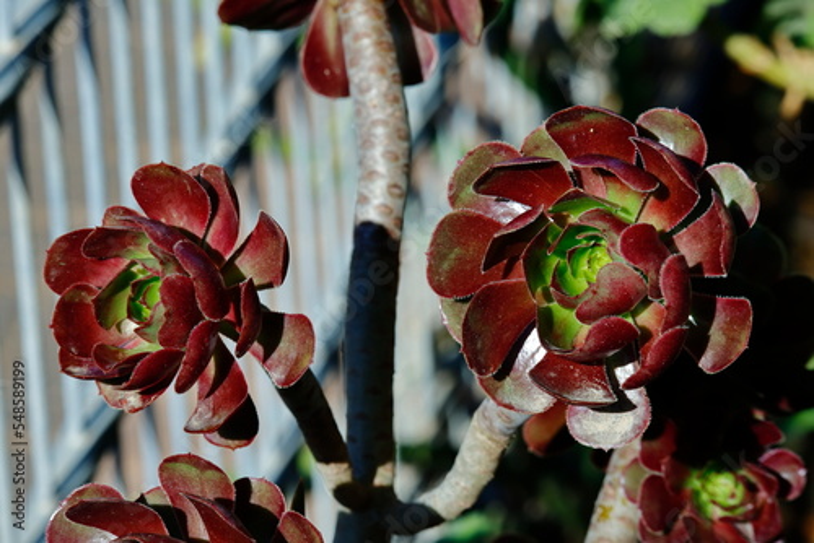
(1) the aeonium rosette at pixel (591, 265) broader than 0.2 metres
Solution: No.
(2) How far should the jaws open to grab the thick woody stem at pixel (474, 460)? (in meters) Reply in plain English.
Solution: It's about 0.019 metres across.
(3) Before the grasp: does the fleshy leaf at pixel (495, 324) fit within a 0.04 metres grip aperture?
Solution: Yes.
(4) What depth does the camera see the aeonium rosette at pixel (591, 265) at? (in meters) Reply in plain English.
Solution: Close to 0.658 metres.
